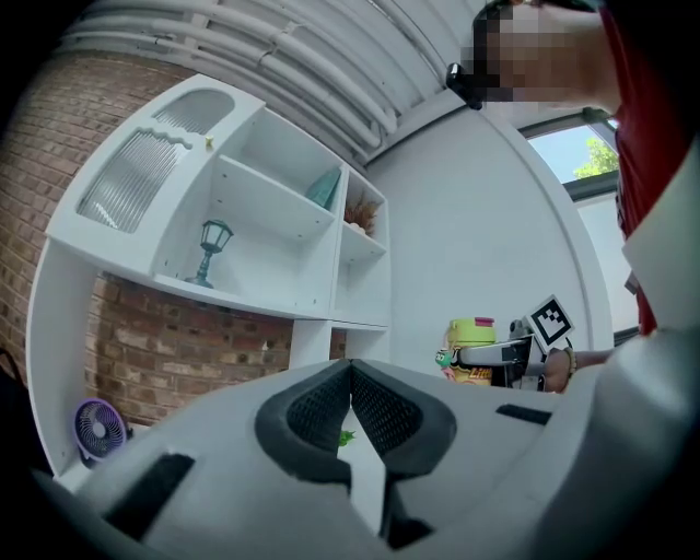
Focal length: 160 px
**closer one? the cup located at <468, 329> / the point at <391, 163>**
The cup located at <468, 329>

**Depth to the point at <314, 289>, please. Report lengths in mm.**
511mm

**closest to cam between the point at <412, 349> and the point at <302, 277>?**
The point at <302, 277>

**What distance is the point at <378, 305> from the camera at? Report lengths in mm.**
668mm

**Measure the straight-line distance from the point at <412, 349> to the cup located at <468, 329>. Report lengths in mm.**
565mm

**what depth is the point at <373, 252> at
Report lengths in mm.**
729mm

**Camera distance of the point at <494, 218>? Report lengths in mm.**
585mm

**I want to know how far the point at <378, 305> is from the point at <314, 289>. Report lengths in mm.**
290mm

